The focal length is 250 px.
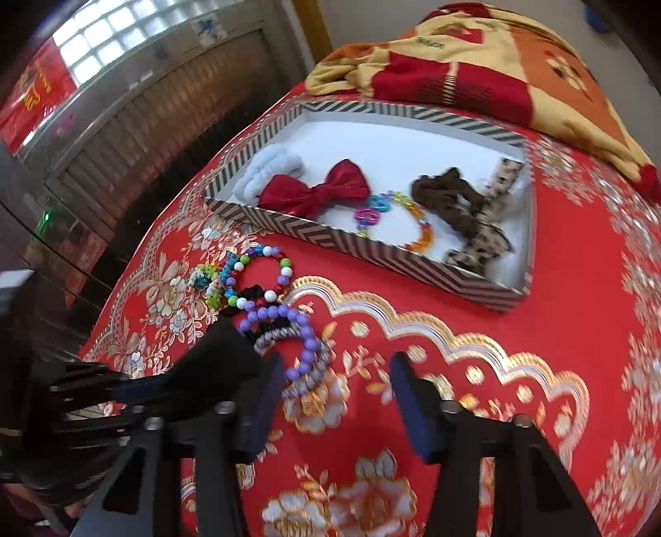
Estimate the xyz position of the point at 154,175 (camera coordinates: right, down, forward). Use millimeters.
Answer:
(-359, -237, 380)

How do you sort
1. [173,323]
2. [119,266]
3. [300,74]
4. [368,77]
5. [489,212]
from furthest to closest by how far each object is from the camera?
[300,74], [119,266], [368,77], [173,323], [489,212]

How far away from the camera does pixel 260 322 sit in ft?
0.617

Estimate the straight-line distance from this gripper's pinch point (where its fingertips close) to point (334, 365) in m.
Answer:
0.049

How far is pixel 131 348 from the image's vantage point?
233mm

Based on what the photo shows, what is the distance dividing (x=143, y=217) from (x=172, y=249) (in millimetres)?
226

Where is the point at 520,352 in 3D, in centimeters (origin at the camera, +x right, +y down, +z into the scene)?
(13.6, 4.4, 14.5)

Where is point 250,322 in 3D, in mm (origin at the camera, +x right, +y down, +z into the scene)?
(-63, 23, 188)

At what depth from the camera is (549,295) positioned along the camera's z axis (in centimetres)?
15.4

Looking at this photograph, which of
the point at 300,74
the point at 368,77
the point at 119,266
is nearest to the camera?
the point at 368,77

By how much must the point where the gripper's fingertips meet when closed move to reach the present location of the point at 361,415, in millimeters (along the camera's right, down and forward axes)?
(18, 45, 27)

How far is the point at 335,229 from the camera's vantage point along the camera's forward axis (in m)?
0.179

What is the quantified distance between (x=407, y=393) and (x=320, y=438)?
0.095m

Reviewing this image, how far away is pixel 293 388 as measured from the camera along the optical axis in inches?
6.86

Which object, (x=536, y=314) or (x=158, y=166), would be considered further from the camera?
(x=158, y=166)

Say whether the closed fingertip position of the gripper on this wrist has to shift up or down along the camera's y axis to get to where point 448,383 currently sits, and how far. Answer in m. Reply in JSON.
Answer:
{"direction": "down", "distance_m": 0.025}

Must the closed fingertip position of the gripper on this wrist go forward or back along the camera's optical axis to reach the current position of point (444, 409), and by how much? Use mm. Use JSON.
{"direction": "back", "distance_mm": 55}

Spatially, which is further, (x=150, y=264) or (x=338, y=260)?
(x=150, y=264)

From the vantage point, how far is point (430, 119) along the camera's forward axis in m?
0.251

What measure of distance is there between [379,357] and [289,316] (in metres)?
0.070

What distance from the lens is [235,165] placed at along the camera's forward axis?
0.915 feet

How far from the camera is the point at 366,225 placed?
0.217 metres

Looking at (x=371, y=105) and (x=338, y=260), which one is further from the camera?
(x=371, y=105)

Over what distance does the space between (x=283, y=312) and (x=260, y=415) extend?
0.363 ft

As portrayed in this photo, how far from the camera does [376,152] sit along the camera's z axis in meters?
0.268

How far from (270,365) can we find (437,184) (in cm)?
20.0

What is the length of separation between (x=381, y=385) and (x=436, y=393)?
81 millimetres
